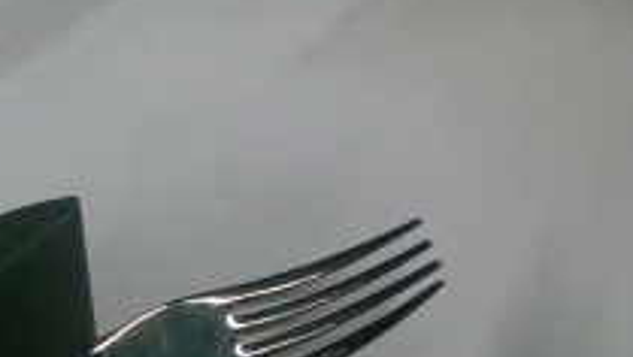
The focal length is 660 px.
Q: How far are the surface at 519,322 and the surface at 477,164 from each other?
A) 4.6cm B) 22.1cm C) 13.0cm D) 7.7cm
A: A) 4.6cm
Q: What's the straight distance from the surface at 137,119 over to the surface at 207,231?
A) 4.0cm B) 2.2cm
A: A) 4.0cm
Q: What's the z-distance of the surface at 579,40 from the camera?
A) 46.5cm B) 4.4cm C) 9.7cm D) 21.2cm
A: D) 21.2cm
